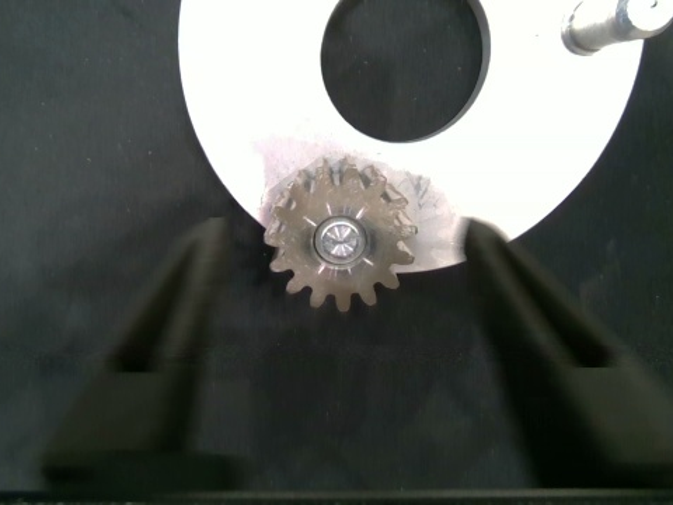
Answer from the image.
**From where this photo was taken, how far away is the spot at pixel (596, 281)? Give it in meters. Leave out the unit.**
0.167

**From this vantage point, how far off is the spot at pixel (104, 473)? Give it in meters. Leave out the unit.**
0.061

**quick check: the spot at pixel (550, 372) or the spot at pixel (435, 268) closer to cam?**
spot at pixel (550, 372)

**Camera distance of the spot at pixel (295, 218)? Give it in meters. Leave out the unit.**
0.117

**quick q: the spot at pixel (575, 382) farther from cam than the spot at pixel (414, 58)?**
Nope

